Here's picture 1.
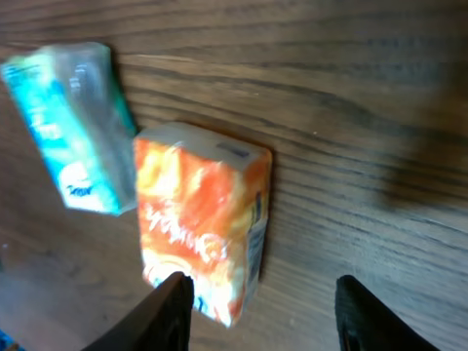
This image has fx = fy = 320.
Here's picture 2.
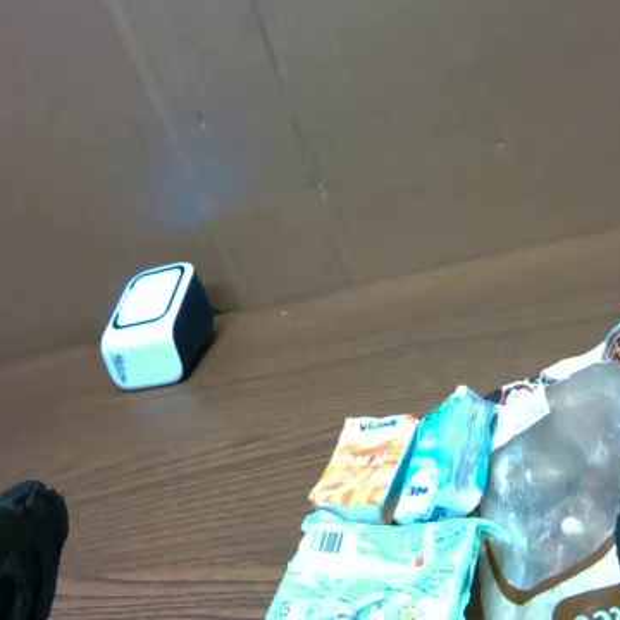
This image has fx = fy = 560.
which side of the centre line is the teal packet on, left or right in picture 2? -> Right.
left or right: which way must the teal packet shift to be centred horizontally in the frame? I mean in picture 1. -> Right.
